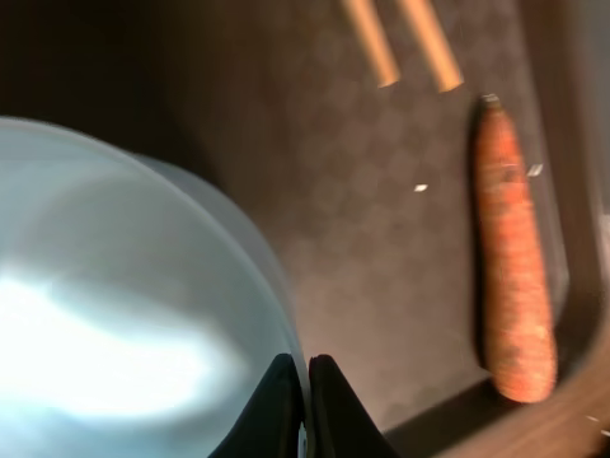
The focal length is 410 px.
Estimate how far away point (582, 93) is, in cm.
18.6
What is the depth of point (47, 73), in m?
0.130
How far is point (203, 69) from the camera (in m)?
0.144
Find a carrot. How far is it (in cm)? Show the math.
Location: (520, 342)
Edges: (501, 107), (524, 400)
Span in pixels = √((524 - 501)² + (400 - 107)²) = 294 px
Actual span ≈ 12.6 cm
Distance from the camera = focal length · actual span / span in pixels = 410 · 12.6 / 294 = 17.6 cm
